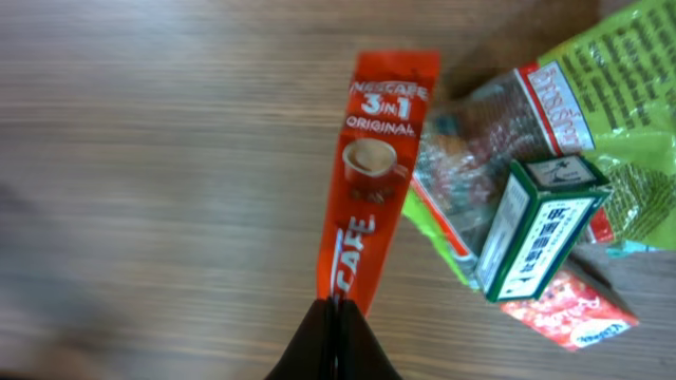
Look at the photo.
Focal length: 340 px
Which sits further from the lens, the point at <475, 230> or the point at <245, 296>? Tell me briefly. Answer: The point at <245, 296> is the farther one.
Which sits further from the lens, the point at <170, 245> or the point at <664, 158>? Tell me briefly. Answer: The point at <170, 245> is the farther one.
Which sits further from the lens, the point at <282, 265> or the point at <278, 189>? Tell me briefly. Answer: The point at <282, 265> is the farther one.
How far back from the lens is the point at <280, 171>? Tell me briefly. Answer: About 22.8 cm.
